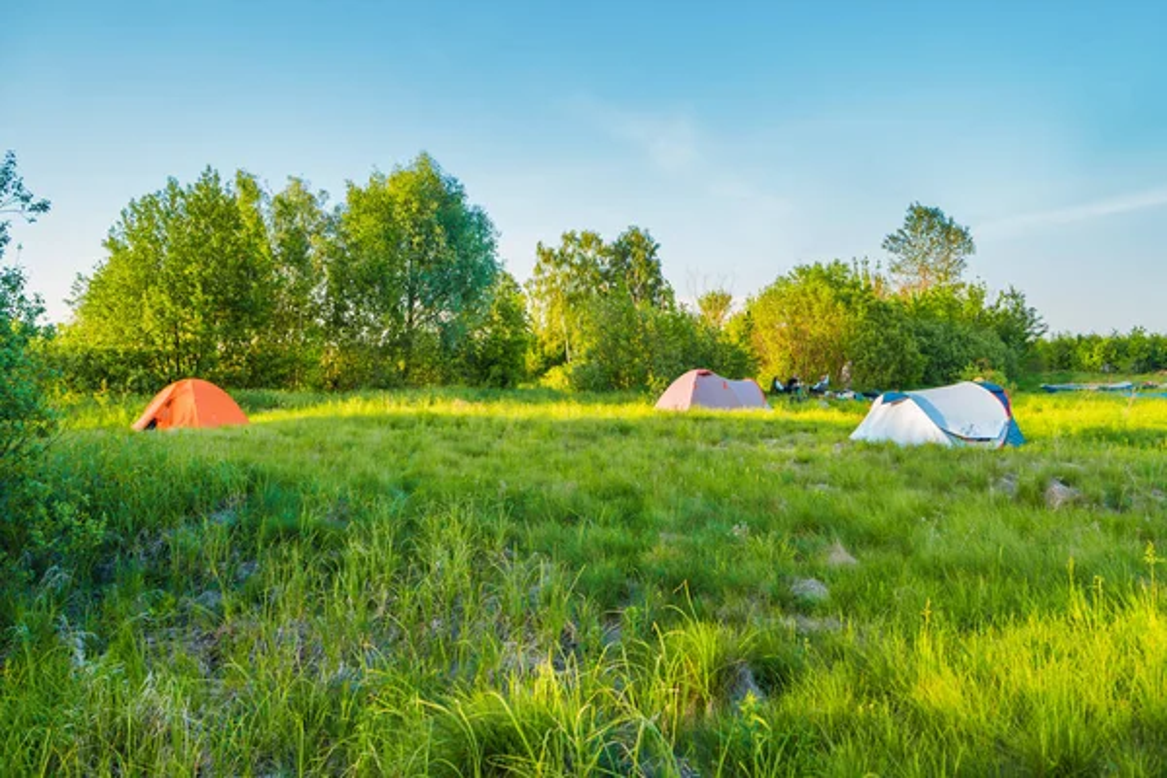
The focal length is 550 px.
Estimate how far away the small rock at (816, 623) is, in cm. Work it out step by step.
Edges: (784, 622), (841, 627)
Real span ≈ 29.6 cm
Apparent span = sqrt((841 - 784)^2 + (627 - 622)^2) = 57 px
Depth = focal length * real span / apparent span = 550 * 29.6 / 57 = 285.6 cm
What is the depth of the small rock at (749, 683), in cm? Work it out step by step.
Edges: (745, 662), (744, 700)
Real span ≈ 16.4 cm
Apparent span = sqrt((745 - 744)^2 + (700 - 662)^2) = 38 px
Depth = focal length * real span / apparent span = 550 * 16.4 / 38 = 237.4 cm
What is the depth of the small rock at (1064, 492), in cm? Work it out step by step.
Edges: (1044, 493), (1080, 493)
Real span ≈ 33.9 cm
Apparent span = 1080 - 1044 = 36 px
Depth = focal length * real span / apparent span = 550 * 33.9 / 36 = 517.9 cm
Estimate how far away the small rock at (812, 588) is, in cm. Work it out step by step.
Edges: (790, 590), (828, 590)
Real span ≈ 22.9 cm
Apparent span = 828 - 790 = 38 px
Depth = focal length * real span / apparent span = 550 * 22.9 / 38 = 331.4 cm
